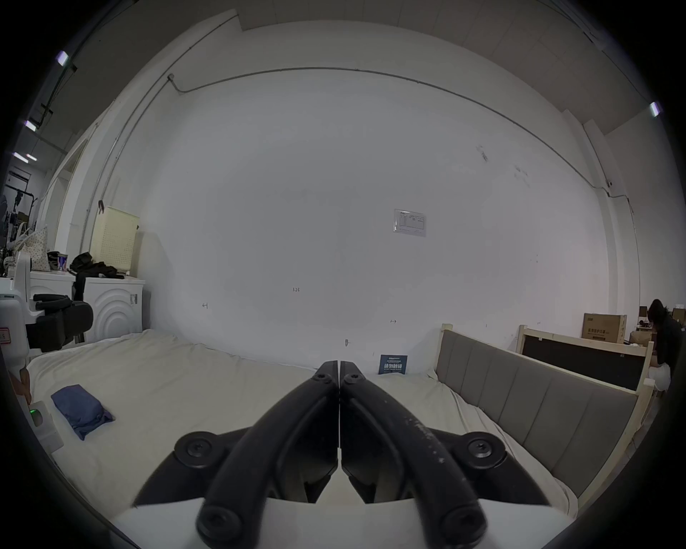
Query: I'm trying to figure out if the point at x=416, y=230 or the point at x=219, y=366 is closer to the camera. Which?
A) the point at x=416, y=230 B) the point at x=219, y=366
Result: B
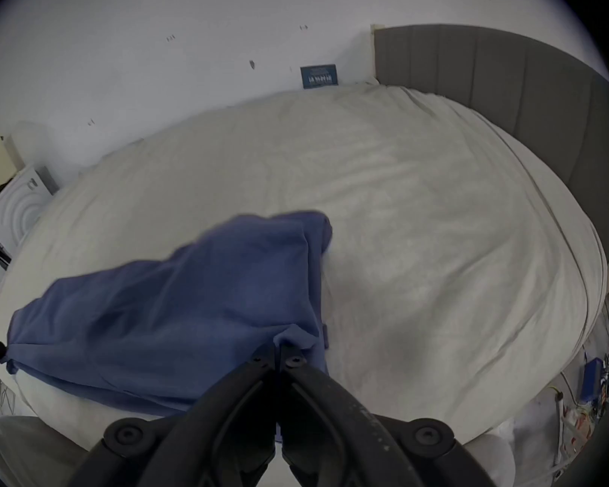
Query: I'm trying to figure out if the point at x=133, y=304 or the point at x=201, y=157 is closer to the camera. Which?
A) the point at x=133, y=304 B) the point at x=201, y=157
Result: A
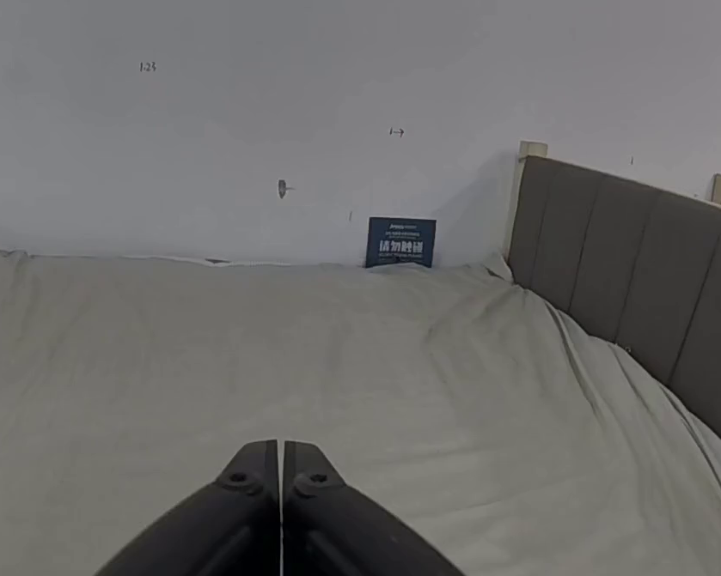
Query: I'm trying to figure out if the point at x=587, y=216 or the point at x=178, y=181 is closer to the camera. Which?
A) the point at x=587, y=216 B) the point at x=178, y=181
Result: A
